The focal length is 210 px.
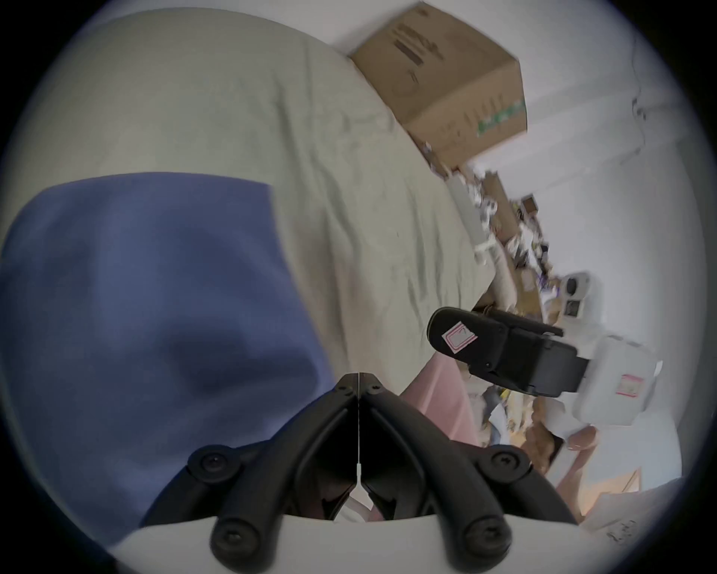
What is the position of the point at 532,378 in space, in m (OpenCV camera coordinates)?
(0.105, 0.055, 0.092)

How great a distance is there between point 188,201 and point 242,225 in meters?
0.04

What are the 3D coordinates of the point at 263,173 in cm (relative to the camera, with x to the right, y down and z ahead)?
(-8.5, -10.1, 16.0)

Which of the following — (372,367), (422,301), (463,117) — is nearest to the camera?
(372,367)

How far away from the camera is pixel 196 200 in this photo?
0.365 ft

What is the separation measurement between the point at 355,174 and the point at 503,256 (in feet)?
3.58

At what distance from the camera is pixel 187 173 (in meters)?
0.11

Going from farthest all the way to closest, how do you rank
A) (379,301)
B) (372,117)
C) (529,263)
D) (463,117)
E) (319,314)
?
(529,263) > (463,117) > (372,117) > (379,301) > (319,314)

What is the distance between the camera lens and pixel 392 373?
21.5 centimetres

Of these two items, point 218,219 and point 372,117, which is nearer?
point 218,219

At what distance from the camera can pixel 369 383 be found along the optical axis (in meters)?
0.09

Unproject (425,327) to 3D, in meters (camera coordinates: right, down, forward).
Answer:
(0.092, 0.055, 0.281)

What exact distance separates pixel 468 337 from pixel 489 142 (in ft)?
3.55

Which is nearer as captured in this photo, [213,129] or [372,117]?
[213,129]

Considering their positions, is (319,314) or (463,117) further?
(463,117)

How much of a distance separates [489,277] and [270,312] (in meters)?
0.84

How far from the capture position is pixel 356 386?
92 mm

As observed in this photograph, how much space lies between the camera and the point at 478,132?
64.5 cm

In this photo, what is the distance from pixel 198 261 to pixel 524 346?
0.679ft

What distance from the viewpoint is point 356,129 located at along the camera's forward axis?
31.2 cm

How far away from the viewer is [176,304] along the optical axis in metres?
0.09

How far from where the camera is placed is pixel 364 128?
336 millimetres

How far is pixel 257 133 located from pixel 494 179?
69.42 inches
